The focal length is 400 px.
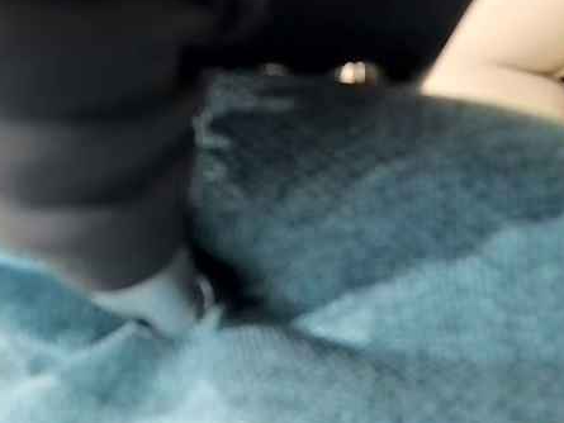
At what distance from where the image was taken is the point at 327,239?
0.08 meters

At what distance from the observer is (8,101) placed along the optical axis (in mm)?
46

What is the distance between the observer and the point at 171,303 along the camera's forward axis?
79 mm

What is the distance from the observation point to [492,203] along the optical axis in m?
0.07

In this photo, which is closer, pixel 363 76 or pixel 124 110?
pixel 124 110

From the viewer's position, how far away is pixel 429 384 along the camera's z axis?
0.07 meters

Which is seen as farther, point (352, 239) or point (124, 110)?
point (352, 239)

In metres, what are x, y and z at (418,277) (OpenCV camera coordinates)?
(0.025, 0.012, 0.073)

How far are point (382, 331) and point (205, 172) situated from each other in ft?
0.15

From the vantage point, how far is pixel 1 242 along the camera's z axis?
61 mm

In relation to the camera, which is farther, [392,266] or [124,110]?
[392,266]

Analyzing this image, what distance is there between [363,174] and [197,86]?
0.108 ft

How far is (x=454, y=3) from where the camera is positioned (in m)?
0.07

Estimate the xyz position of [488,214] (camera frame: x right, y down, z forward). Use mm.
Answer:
(37, 1, 73)

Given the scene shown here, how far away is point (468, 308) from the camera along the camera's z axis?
69 mm

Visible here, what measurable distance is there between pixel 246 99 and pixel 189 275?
3.6 cm

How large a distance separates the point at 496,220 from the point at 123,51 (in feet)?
0.21

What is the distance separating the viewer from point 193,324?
0.09m

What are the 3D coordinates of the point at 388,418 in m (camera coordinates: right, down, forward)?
(0.018, 0.036, 0.066)
